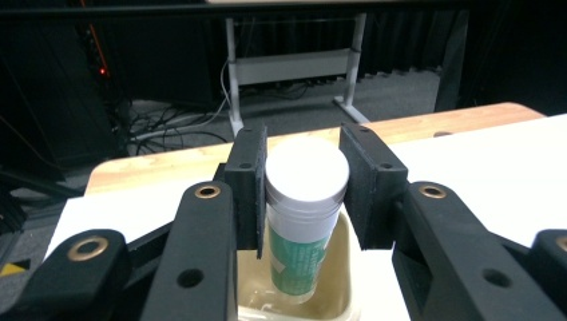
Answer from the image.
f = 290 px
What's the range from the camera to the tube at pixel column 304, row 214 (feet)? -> 0.3
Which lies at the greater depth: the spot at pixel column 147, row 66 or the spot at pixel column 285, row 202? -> spot at pixel column 147, row 66
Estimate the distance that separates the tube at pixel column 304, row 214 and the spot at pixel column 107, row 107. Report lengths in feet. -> 5.4
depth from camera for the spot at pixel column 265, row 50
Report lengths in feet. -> 6.5
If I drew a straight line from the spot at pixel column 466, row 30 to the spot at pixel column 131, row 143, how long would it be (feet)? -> 5.9
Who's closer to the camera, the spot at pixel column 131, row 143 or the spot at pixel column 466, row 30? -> spot at pixel column 466, row 30
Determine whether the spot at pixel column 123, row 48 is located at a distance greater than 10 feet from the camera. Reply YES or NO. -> NO
